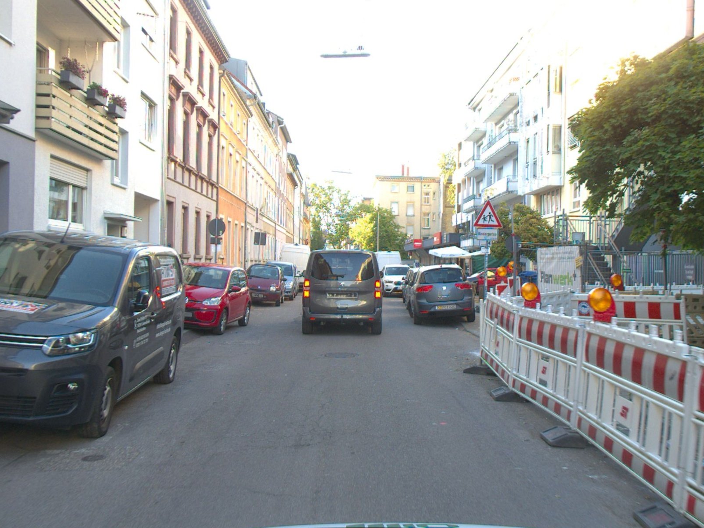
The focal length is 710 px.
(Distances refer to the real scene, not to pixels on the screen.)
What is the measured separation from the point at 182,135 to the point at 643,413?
2374 cm

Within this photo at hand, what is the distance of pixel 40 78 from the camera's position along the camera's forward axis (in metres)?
13.7

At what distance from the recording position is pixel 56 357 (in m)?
6.10

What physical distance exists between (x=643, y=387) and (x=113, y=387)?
4717mm

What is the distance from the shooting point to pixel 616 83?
12.4m

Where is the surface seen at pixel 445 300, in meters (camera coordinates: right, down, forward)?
(2.57, 0.95, 19.33)

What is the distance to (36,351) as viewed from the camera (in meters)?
5.90

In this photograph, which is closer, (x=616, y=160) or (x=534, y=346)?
(x=534, y=346)

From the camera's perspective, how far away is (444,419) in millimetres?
7267

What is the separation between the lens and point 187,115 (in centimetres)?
2771

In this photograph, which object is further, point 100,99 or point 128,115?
point 128,115

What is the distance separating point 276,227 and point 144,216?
41032 millimetres

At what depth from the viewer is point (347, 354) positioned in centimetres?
1258

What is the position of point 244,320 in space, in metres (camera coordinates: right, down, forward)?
(-2.76, 1.40, 18.36)

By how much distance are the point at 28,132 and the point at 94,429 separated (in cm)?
876

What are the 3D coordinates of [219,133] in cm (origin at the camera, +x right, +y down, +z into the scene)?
(-635, -593, 3412)

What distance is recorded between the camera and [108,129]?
17076 millimetres

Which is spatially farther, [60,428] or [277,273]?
[277,273]

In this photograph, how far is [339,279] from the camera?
51.1ft

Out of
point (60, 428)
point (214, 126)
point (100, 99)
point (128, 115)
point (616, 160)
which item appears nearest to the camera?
point (60, 428)

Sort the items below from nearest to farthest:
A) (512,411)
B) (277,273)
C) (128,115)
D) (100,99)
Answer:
(512,411) < (100,99) < (128,115) < (277,273)

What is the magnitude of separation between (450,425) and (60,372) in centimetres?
365

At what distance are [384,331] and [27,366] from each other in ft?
37.1
